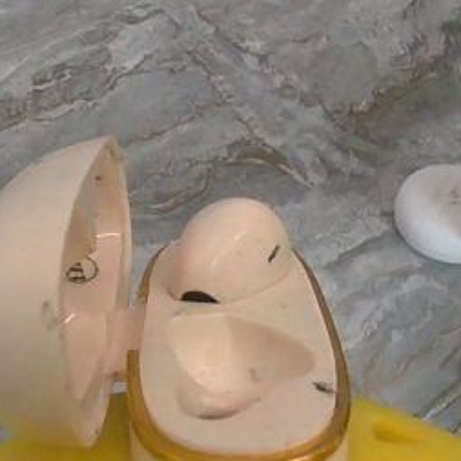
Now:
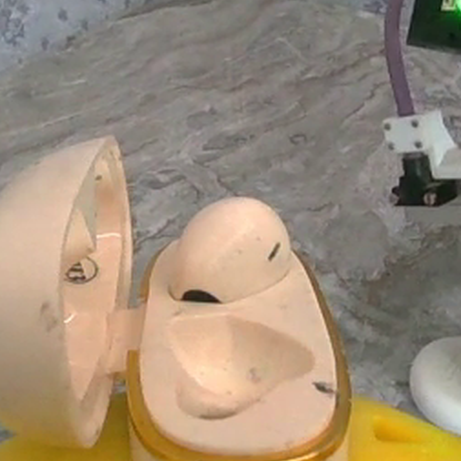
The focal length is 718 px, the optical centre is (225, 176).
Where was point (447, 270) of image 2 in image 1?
[438, 100]
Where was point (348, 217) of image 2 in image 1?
[336, 48]
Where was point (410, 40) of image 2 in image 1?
moved
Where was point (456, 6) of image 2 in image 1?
moved
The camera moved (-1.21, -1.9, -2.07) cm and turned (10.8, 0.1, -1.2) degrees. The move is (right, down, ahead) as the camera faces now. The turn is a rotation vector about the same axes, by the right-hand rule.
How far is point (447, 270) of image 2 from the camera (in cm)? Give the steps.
Match in image 1: (438, 100)
Lens distortion: small
With the camera's turn undone = (438, 100) rotated by (-10.8, -0.1, 1.2) degrees = (436, 240)
Shift in y = 240 - 270 = -30 px
Pixels from centre = 240 - 176 = 64 px
Depth = (focal length * move down - pixels from centre * move ahead) / shift = (718 * (-1.9) - 64 * (-2.07)) / (-30) = (-1364.2 - (-132.48)) / (-30) = -1231.72 / (-30) = 41.1 cm
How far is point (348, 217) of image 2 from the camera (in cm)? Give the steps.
Match in image 1: (336, 48)
Lens distortion: small
With the camera's turn undone = (336, 48) rotated by (-10.8, -0.1, 1.2) degrees = (334, 187)
Shift in y = 187 - 217 = -30 px
Pixels from centre = 187 - 176 = 11 px
Depth = (focal length * move down - pixels from centre * move ahead) / shift = (718 * (-1.9) - 11 * (-2.07)) / (-30) = (-1364.2 - (-22.77)) / (-30) = -1341.43 / (-30) = 44.7 cm
